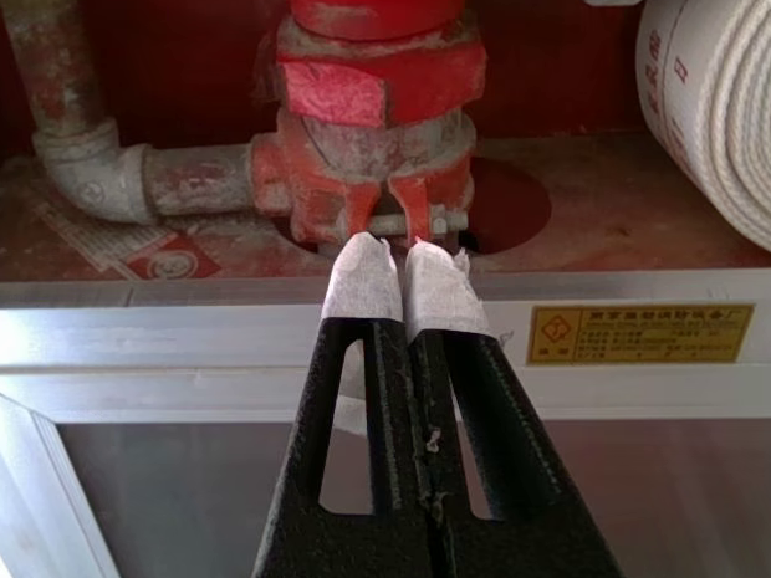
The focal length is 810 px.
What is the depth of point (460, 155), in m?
0.375
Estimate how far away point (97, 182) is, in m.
0.407
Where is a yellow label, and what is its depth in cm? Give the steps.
Location: (582, 336)
Edges: (531, 335), (746, 333)
Apparent span = sqrt((746 - 531)^2 + (335 - 333)^2) = 215 px
Real span ≈ 9.1 cm
Distance from the camera = focal length * real span / apparent span = 810 * 9.1 / 215 = 34.3 cm
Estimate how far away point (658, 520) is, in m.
0.434
